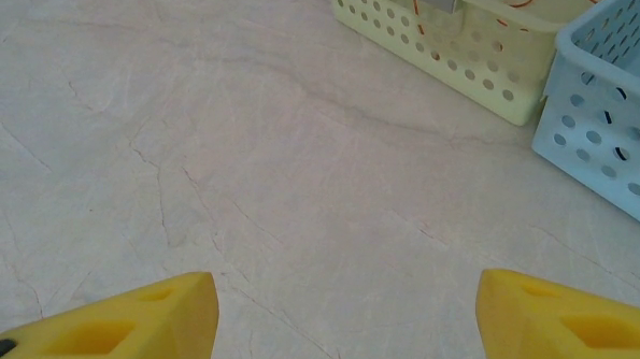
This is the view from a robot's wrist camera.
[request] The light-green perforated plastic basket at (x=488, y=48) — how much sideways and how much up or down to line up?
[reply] 0.087 m to the right, 0.006 m up
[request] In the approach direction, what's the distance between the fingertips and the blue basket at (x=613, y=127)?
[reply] 0.116 m
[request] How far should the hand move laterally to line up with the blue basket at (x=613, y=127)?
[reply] 0.130 m to the right
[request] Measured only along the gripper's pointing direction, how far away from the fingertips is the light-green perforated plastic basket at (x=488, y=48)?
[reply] 0.182 m
